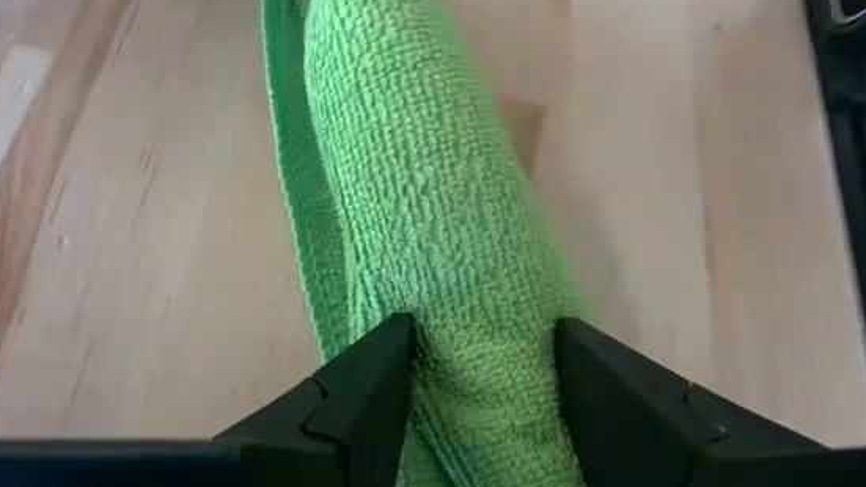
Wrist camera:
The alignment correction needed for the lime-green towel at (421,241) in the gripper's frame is 1.5 cm left and 2.2 cm up.
